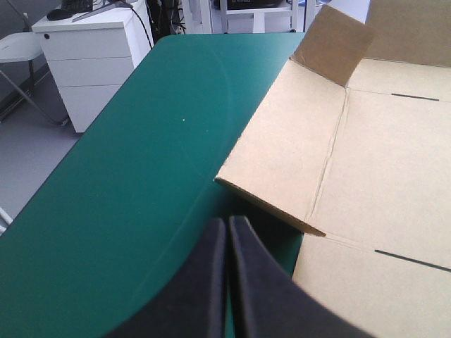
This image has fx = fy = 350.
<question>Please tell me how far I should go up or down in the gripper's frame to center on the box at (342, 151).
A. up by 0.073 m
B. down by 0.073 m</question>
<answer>B.</answer>
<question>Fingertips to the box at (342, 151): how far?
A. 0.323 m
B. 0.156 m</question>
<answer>A.</answer>
